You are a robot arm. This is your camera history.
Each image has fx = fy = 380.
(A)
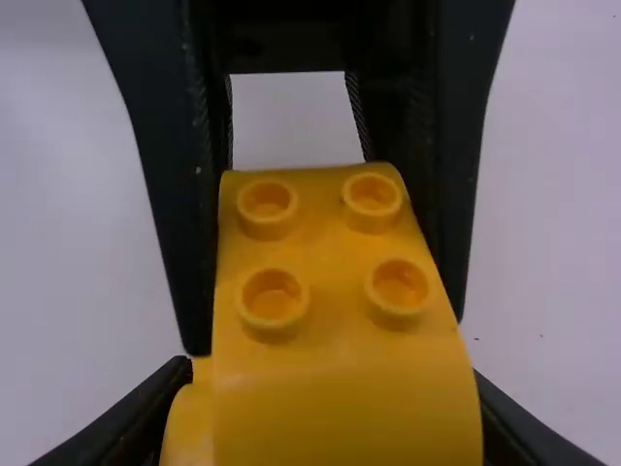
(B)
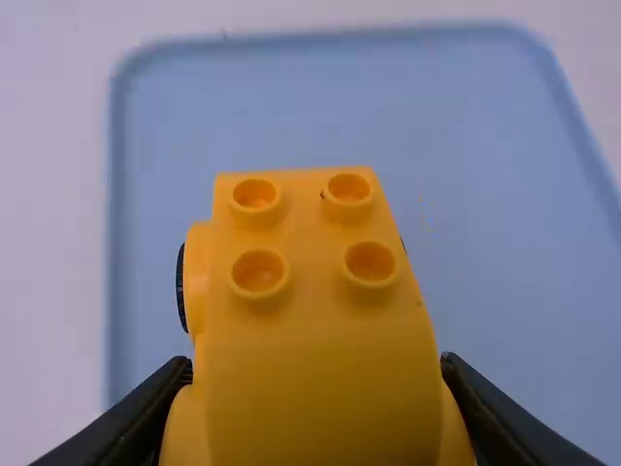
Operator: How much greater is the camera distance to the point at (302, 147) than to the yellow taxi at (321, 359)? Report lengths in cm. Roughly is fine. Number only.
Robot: 16
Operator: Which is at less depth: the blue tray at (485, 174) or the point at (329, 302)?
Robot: point at (329, 302)
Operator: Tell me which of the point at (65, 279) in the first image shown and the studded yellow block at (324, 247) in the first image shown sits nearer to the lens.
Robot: studded yellow block at (324, 247) in the first image shown
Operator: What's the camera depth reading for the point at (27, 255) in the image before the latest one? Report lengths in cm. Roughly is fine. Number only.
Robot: 13
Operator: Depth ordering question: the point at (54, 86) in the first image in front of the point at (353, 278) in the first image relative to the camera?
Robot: no
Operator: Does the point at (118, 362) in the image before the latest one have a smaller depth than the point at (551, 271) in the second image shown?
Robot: yes
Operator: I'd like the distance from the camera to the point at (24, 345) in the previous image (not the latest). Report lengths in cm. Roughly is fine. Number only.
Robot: 11
